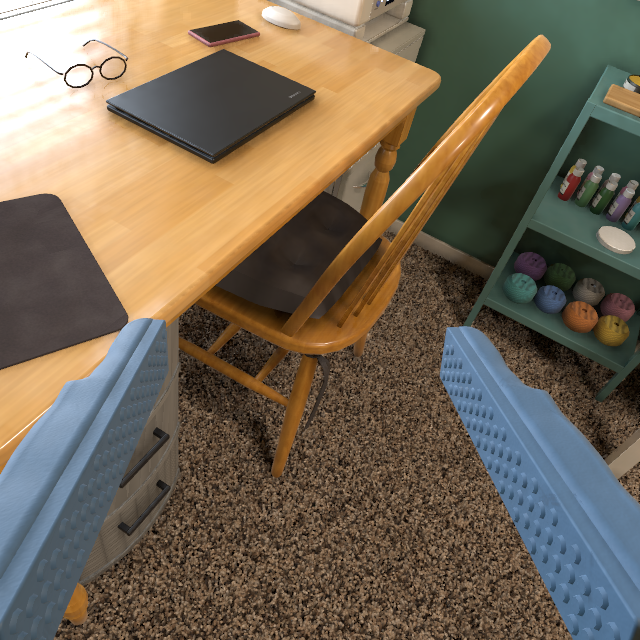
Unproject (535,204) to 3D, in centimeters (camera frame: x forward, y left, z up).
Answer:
(146.7, -55.7, 29.8)

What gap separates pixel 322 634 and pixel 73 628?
1.589 ft

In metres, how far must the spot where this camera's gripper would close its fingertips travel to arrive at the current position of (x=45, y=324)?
0.547

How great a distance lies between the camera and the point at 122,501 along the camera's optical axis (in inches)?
40.63

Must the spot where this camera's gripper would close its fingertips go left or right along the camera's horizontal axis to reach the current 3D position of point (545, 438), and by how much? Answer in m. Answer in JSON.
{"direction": "right", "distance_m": 0.049}

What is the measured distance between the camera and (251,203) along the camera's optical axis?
84.4 cm

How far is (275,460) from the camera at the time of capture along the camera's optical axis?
133.4 cm

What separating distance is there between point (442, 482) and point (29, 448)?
144.3cm

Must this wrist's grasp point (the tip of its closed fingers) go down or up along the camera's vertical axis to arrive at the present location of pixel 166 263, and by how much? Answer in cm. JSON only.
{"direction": "up", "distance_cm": 8.1}

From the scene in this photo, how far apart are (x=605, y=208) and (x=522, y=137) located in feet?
1.040

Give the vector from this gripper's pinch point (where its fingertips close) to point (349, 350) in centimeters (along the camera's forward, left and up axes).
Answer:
(152.0, -9.1, -8.2)

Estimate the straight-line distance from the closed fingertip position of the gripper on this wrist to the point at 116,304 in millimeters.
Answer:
549

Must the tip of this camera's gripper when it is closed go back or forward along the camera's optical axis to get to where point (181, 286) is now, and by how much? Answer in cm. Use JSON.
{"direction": "forward", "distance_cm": 53.8}

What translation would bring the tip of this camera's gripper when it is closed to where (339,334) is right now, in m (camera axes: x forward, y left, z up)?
(0.935, -0.042, -0.020)

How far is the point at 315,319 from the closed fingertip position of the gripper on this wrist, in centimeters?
94.9

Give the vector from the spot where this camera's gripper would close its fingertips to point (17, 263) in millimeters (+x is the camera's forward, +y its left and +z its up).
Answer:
(510, 358, 76)

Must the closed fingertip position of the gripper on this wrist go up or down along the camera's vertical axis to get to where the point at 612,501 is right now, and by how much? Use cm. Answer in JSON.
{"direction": "down", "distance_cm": 2.2}

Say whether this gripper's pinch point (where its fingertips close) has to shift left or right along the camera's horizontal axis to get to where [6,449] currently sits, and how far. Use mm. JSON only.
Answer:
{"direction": "left", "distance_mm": 291}

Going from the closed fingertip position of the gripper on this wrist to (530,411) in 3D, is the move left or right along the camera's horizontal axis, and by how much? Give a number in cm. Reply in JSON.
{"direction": "right", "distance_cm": 4.9}

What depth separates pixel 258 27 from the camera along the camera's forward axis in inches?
50.51
